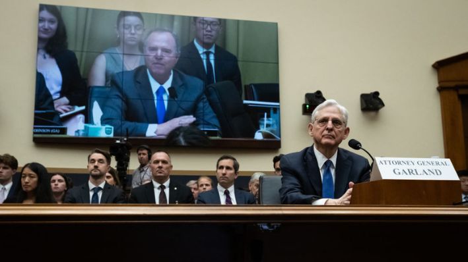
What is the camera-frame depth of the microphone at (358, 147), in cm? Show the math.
Opposite edges: (349, 140), (374, 160)
Real size across the view ≈ 14.8 cm
Apparent size = sqrt((374 - 349)^2 + (160 - 140)^2) = 32 px
Focal length ≈ 570 px
Distance = focal length * real size / apparent size = 570 * 14.8 / 32 = 263.6 cm
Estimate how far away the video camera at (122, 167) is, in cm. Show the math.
Opposite edges: (125, 138), (122, 188)
Real size across the view ≈ 35.5 cm
Apparent size = sqrt((125 - 122)^2 + (188 - 138)^2) = 50 px
Distance = focal length * real size / apparent size = 570 * 35.5 / 50 = 404.7 cm
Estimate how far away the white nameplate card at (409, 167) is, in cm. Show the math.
Opposite edges: (371, 170), (455, 170)
Real size across the view ≈ 30.0 cm
Apparent size = 455 - 371 = 84 px
Distance = focal length * real size / apparent size = 570 * 30.0 / 84 = 203.6 cm
